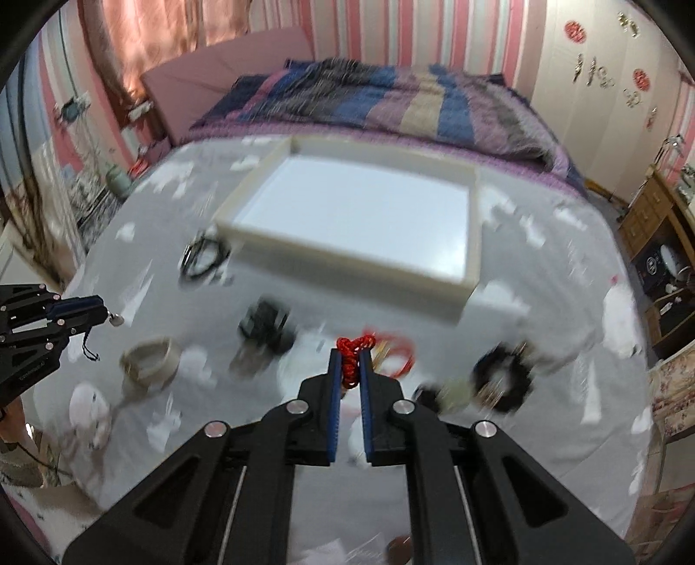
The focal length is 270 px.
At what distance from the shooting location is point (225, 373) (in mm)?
239

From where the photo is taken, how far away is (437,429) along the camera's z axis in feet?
0.199

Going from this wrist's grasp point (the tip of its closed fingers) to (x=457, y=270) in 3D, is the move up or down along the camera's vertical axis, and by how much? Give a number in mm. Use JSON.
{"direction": "up", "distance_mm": 54}

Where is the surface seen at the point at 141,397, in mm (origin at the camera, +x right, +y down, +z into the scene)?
(-238, 128, 218)

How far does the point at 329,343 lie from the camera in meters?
0.255

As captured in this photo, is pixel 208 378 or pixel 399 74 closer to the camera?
pixel 208 378

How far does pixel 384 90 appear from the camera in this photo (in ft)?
4.166

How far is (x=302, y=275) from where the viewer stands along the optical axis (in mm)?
299

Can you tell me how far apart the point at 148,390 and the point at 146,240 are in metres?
0.255

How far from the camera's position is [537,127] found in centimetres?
105.6

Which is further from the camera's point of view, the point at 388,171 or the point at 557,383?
the point at 388,171

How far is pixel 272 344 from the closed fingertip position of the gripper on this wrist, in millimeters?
143

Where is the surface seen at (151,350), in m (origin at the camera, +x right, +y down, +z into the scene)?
(-0.229, 0.076, 0.243)

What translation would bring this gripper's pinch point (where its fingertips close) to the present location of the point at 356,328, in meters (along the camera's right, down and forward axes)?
(0.006, 0.006, 0.134)

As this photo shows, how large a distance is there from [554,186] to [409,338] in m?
1.087

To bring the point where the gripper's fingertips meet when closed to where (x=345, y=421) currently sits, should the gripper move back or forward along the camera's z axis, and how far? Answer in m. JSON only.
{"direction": "forward", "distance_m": 0.086}

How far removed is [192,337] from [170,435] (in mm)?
115

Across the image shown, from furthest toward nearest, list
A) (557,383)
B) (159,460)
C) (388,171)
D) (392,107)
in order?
(392,107) → (388,171) → (557,383) → (159,460)

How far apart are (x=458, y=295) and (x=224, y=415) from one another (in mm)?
266

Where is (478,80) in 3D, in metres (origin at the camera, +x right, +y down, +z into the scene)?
(1.141, -1.804, 1.626)

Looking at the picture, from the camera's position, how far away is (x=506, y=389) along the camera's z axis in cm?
21.8

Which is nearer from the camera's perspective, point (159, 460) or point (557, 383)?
point (159, 460)

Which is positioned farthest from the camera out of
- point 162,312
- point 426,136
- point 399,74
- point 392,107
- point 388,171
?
point 399,74

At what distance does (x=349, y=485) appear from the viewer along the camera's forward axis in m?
0.183

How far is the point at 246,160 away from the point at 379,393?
19.87 inches

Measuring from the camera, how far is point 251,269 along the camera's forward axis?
0.307 metres

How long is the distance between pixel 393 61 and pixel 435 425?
306.5 cm
